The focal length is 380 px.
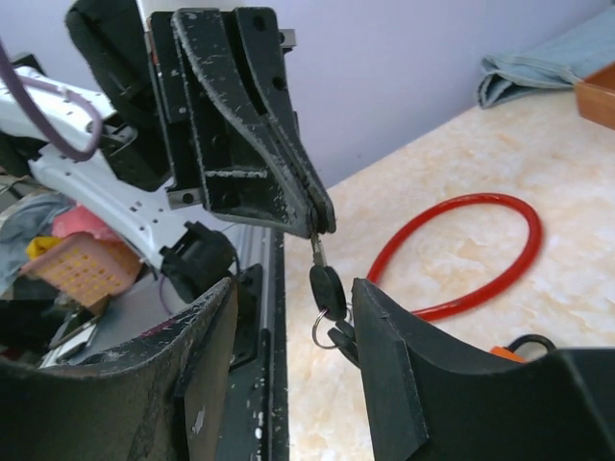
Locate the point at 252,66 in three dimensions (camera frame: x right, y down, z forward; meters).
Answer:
(-0.026, -0.078, 0.175)

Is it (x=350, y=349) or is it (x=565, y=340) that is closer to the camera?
(x=350, y=349)

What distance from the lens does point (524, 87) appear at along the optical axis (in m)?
0.59

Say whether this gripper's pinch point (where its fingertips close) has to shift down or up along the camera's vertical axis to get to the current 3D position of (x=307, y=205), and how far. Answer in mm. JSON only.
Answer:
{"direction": "up", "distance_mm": 31}

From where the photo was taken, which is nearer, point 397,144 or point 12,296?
point 397,144

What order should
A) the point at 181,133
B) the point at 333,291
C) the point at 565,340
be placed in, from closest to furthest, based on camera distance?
the point at 333,291 < the point at 181,133 < the point at 565,340

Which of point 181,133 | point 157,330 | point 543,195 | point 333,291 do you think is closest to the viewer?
point 157,330

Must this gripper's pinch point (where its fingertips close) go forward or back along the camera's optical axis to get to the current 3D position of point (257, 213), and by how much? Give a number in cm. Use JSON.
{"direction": "forward", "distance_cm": 3.1}

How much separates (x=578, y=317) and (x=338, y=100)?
546 millimetres

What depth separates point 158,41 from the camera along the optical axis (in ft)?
0.57

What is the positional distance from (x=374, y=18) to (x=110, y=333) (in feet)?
2.53

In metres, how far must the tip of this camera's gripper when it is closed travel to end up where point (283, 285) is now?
0.42

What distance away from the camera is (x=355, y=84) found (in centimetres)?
70.0

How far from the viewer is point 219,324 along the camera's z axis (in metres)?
0.11

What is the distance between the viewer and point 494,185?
1.567ft

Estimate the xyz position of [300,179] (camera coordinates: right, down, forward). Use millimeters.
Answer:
(-3, -22, 151)

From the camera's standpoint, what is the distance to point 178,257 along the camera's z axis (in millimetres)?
459

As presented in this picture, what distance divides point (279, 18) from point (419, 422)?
0.71 m

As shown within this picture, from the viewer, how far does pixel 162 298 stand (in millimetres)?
740

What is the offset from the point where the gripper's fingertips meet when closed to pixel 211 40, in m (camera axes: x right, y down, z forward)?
(-0.040, -0.108, 0.022)

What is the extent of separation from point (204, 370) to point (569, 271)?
0.36 m

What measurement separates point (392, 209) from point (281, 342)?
0.25 metres

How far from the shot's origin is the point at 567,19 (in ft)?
2.16

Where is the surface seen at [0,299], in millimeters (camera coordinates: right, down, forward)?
(-703, 150, 853)

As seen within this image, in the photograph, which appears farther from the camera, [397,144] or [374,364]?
[397,144]

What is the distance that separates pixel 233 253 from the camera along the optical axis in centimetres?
51.5

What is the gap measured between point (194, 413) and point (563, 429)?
0.07m
